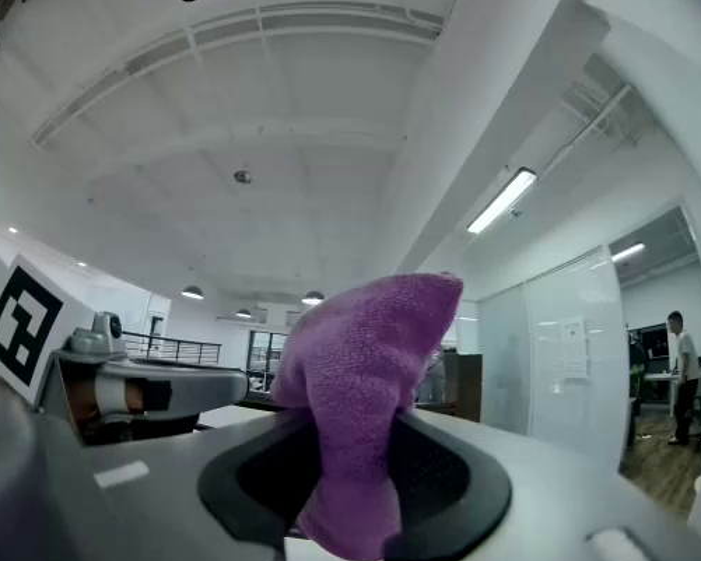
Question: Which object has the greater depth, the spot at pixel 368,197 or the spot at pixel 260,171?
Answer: Comparing the spot at pixel 368,197 with the spot at pixel 260,171, the object at greater depth is the spot at pixel 368,197.

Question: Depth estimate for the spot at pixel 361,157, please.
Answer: Seen from the camera, the spot at pixel 361,157 lies at a depth of 2.67 m.

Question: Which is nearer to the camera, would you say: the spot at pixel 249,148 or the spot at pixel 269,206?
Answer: Of the spot at pixel 269,206 and the spot at pixel 249,148, the one nearer the lens is the spot at pixel 249,148.

